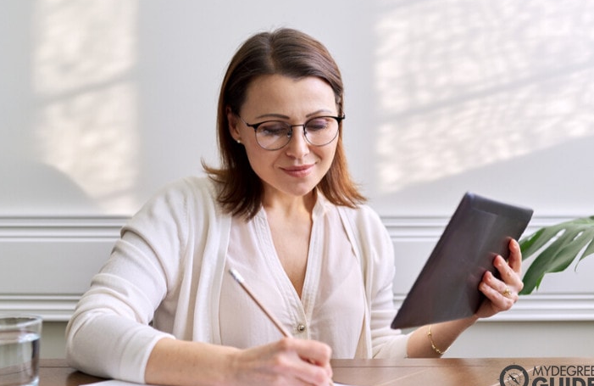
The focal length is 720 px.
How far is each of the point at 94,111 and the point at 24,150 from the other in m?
0.23

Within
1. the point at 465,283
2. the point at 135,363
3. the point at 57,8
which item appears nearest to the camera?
the point at 135,363

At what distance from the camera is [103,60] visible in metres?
2.00

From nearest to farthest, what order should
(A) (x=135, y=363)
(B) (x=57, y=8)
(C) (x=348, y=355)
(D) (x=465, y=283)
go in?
(A) (x=135, y=363) < (D) (x=465, y=283) < (C) (x=348, y=355) < (B) (x=57, y=8)

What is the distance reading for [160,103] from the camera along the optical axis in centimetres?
201

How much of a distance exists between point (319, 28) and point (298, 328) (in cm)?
90

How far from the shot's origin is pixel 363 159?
2.04m

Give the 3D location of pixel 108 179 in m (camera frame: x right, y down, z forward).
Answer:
(-0.53, -0.04, 2.02)

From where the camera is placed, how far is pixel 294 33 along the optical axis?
5.27 feet

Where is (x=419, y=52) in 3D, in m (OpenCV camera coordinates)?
(0.34, -0.40, 2.03)

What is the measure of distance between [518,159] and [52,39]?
1.36 m

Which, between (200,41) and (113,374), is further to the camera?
(200,41)

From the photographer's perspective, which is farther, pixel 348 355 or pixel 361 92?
pixel 361 92

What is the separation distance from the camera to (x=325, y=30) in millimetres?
2027

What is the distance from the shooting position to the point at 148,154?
79.4 inches

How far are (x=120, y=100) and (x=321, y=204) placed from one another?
68cm

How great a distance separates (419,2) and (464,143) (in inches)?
16.5

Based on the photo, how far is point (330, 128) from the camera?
1.51 meters

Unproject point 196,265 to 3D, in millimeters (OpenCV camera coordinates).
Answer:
(-218, 156, 1553)

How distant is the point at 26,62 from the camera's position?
201 centimetres

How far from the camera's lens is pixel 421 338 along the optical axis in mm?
1529

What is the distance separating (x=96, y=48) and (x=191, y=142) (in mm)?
371

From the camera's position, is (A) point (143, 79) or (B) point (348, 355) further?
(A) point (143, 79)
